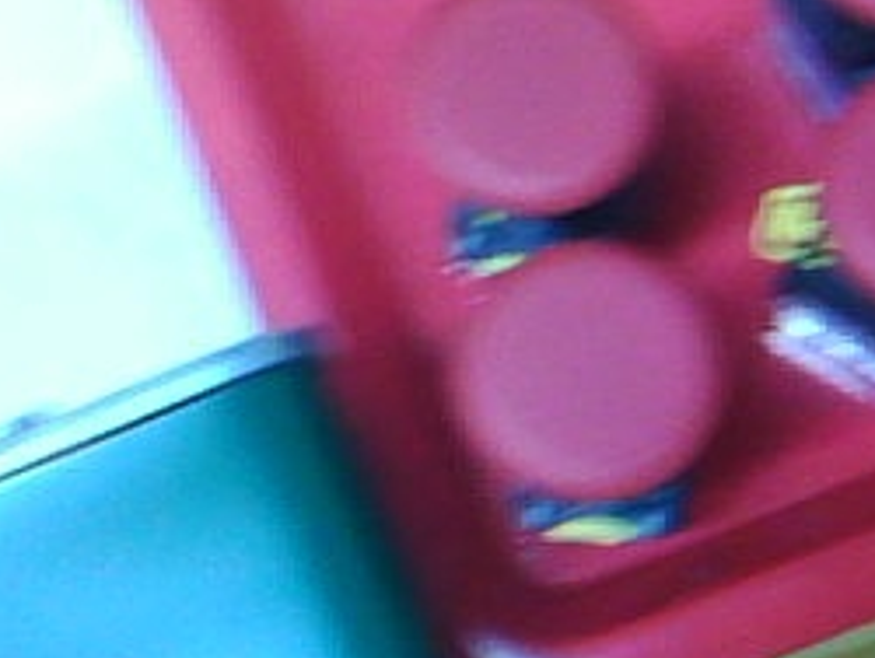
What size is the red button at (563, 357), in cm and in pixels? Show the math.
Actual size ≈ 3.7 cm
Edge pixels: (487, 304), (697, 450)
Apparent size = √((697 − 487)² + (450 − 304)²) = 256 px
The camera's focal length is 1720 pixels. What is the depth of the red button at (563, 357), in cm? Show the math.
Distance from the camera = focal length × actual size / apparent size = 1720 × 3.7 / 256 = 24.9 cm
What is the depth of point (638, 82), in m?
0.253
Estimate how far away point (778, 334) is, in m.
0.315
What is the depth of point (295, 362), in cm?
25.9
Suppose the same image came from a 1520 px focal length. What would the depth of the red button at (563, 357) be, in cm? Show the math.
Distance from the camera = focal length × actual size / apparent size = 1520 × 3.7 / 256 = 22.0 cm
